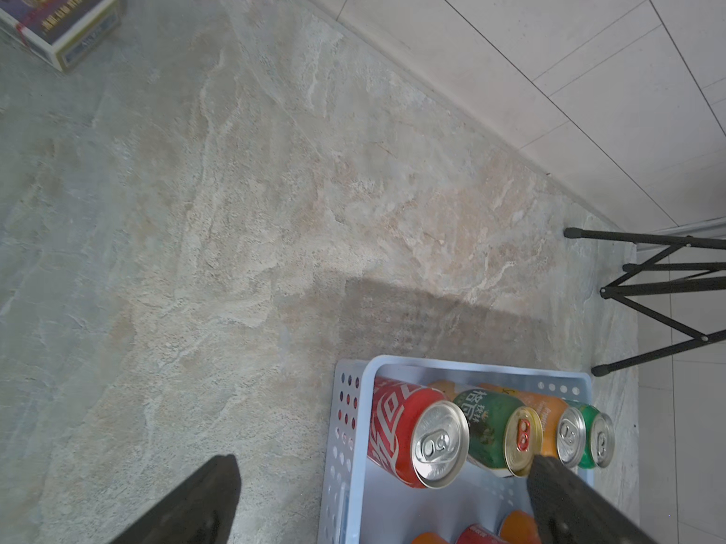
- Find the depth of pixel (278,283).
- roughly 0.281 meters
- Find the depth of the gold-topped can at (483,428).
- roughly 0.250 meters
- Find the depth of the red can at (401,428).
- roughly 0.202 meters
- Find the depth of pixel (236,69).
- roughly 0.286 meters
